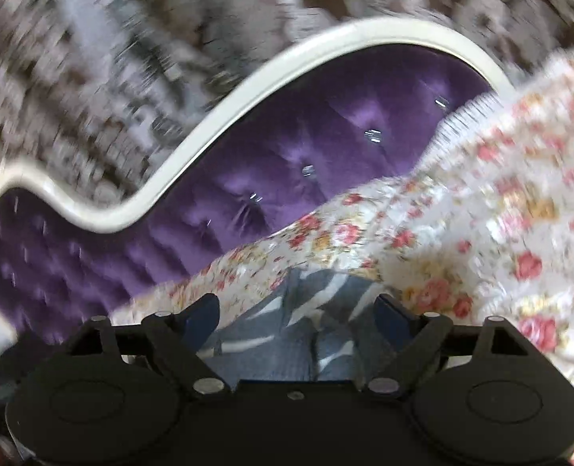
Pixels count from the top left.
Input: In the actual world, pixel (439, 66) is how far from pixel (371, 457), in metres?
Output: 0.387 m
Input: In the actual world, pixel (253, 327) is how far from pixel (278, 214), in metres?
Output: 0.182 m
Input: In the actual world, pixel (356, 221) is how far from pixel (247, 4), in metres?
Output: 0.311 m
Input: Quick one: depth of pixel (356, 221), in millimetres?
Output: 299 mm
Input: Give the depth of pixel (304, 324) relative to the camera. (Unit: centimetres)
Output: 21.7 cm
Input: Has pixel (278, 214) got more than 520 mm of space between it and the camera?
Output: no
